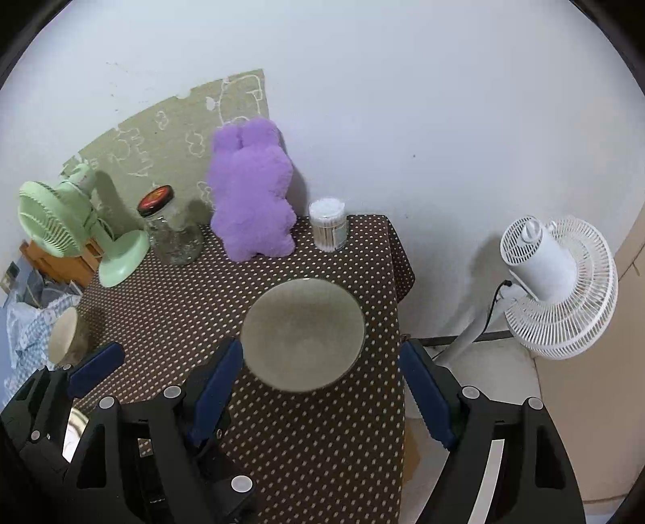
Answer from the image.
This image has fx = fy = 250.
In camera coordinates, pixel 245,471 has a depth of 20.5cm.
The distance from the camera to pixel 265,319 is 26.4cm.
From the viewpoint of this photo, pixel 329,258 is 38.8cm away.
In the depth comparison of pixel 474,193 and pixel 492,118, the closer one is pixel 492,118.
